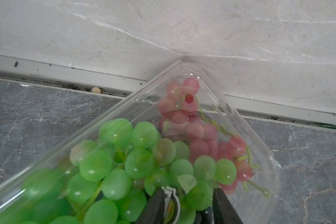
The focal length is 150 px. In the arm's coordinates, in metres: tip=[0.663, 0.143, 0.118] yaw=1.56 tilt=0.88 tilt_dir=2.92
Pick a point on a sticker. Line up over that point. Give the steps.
Sticker: at (172, 206)
Where the gripper would land: (171, 185)
Error right in the picture ~ -0.014 m
Error up in the picture ~ -0.003 m
Picture right, in the arm's axes = (cos(yaw), sin(yaw)) = (cos(1.56), sin(1.56)) = (0.011, 1.000)
Picture up, in the arm's axes = (-sin(yaw), cos(yaw)) = (-1.000, 0.011)
Move = error right * picture right + error up * picture up = -0.014 * (0.011, 1.000) + (-0.003) * (-1.000, 0.011) = (0.003, -0.014) m
New position = tip + move = (0.663, 0.143) + (0.003, -0.014) = (0.666, 0.129) m
Distance to move = sqrt(0.003**2 + (-0.014)**2) = 0.014 m
Lined up to begin with (within 0.02 m)? 0.014 < 0.02, so yes
